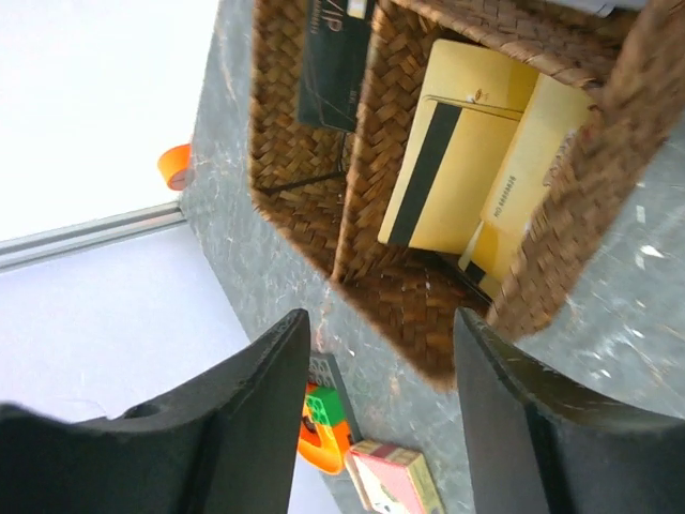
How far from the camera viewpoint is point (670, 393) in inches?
7.98

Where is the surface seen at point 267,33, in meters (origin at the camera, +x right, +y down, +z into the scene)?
(-0.040, -0.119, 0.252)

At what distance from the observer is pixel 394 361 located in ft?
1.242

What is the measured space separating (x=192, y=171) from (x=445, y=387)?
498 mm

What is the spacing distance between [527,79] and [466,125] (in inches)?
1.32

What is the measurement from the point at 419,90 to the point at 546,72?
0.087m

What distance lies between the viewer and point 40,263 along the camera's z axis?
2.162ft

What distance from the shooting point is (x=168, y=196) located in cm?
72.6

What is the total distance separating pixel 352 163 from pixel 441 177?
5.1 cm

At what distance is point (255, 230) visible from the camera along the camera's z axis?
51.5cm

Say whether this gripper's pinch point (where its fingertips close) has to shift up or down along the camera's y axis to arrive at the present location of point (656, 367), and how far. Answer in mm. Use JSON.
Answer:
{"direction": "down", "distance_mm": 34}

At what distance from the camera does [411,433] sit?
393mm

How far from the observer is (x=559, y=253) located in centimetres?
17.7

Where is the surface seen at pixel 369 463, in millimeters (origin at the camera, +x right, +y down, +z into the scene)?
(26, 191, 427)

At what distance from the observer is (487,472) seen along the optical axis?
88 millimetres

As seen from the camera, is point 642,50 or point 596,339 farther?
point 596,339

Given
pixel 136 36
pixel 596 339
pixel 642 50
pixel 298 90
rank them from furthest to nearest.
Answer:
1. pixel 136 36
2. pixel 298 90
3. pixel 596 339
4. pixel 642 50

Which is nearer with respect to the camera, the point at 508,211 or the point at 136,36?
the point at 508,211

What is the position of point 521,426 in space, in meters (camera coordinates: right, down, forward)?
(0.026, 0.024, 0.063)

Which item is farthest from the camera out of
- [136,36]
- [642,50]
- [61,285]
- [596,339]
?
[61,285]

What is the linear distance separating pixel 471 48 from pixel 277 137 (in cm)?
14.1

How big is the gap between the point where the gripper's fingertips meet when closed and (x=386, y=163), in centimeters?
10.1

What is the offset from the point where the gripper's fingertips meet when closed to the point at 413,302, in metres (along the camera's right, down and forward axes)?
(0.028, 0.007, 0.111)

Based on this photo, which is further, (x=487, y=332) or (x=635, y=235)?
(x=635, y=235)

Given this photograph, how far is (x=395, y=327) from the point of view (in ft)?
0.798

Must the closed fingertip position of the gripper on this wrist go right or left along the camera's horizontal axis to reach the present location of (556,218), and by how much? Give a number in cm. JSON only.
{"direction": "right", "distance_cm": 6.1}

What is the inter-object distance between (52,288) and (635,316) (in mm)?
686
